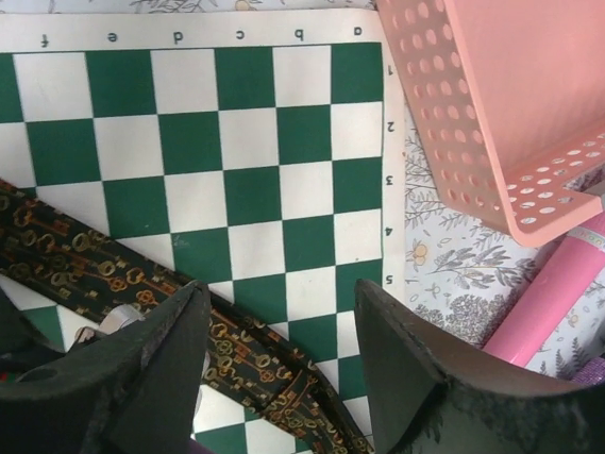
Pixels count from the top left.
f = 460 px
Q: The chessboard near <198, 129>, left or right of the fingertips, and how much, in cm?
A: 5.2 cm left
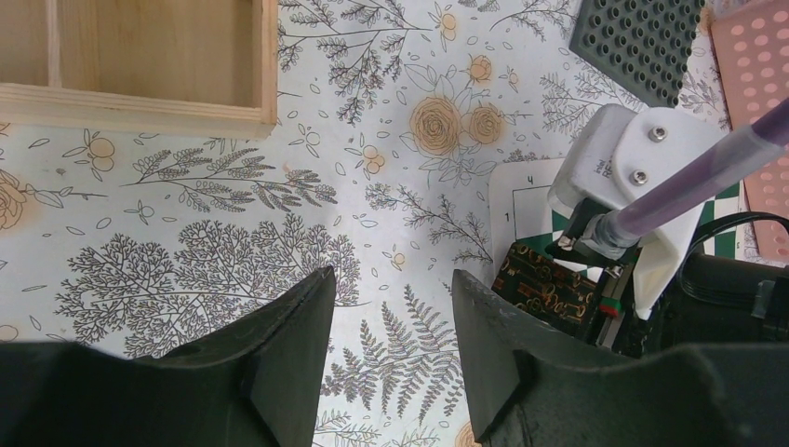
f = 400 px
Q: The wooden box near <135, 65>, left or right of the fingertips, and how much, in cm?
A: 12.9 cm left
